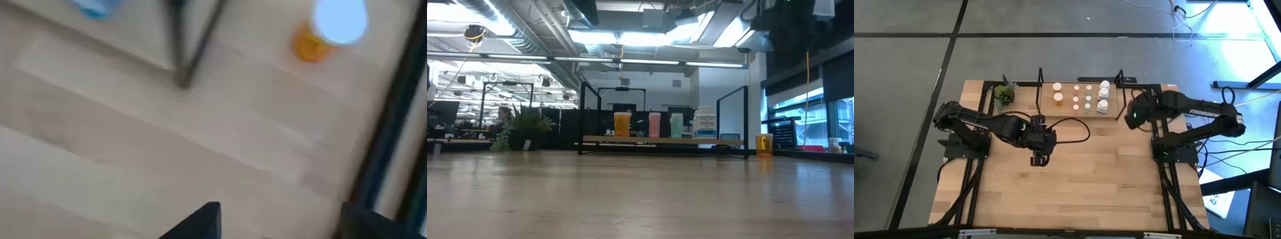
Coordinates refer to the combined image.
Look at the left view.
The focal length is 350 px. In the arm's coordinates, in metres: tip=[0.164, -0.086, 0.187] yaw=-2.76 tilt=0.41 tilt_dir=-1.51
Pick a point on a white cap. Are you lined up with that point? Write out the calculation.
White cap: at (328, 26)
Going straight down, the gripper lands at: (235, 183)
Offset right in the picture ≈ 0.062 m
Offset up in the picture ≈ 0.120 m
Picture right, in the arm's axes = (cos(yaw), sin(yaw)) = (cos(-2.76), sin(-2.76)) = (-0.928, -0.372)
Picture up, in the arm's axes = (-sin(yaw), cos(yaw)) = (0.372, -0.928)
Move = offset right × picture right + offset up × picture up = 0.062 × (-0.928, -0.372) + 0.120 × (0.372, -0.928) = (-0.013, -0.134) m
Goal = tip + move = (0.164, -0.086) + (-0.013, -0.134) = (0.151, -0.220) m
Length of the move = √((-0.013)² + (-0.134)²) = 0.135 m
Lined up (within 0.02 m)? 0.135 ≥ 0.02, so no
